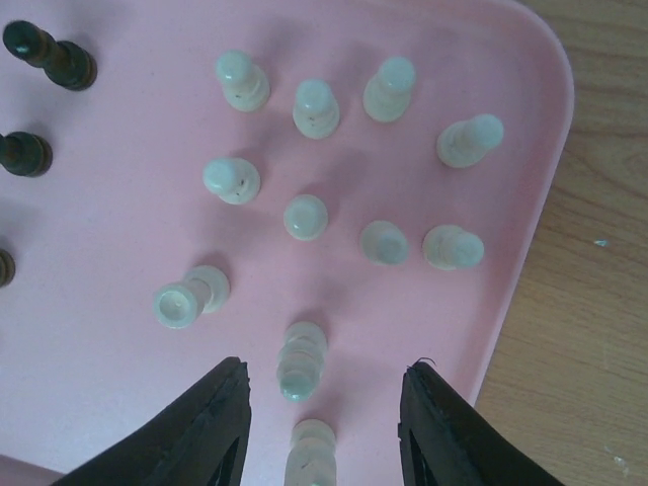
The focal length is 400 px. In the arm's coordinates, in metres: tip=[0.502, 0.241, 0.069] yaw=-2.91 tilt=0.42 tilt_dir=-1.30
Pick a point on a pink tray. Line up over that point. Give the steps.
Pink tray: at (108, 228)
Spot straight below the gripper: (332, 330)
Gap right in the picture ≈ -0.082 m
Gap up in the picture ≈ 0.037 m
Picture right, in the arm's axes = (cos(yaw), sin(yaw)) = (cos(-2.91), sin(-2.91)) = (-0.973, -0.230)
Picture up, in the arm's axes = (-sin(yaw), cos(yaw)) = (0.230, -0.973)
Move = gap right * picture right + gap up * picture up = -0.082 * (-0.973, -0.230) + 0.037 * (0.230, -0.973) = (0.088, -0.017) m
Goal = tip + move = (0.502, 0.241) + (0.088, -0.017) = (0.590, 0.224) m
Distance to move = sqrt(0.088^2 + (-0.017)^2) = 0.090 m
Already lined up (within 0.02 m)? 0.090 >= 0.02, so no
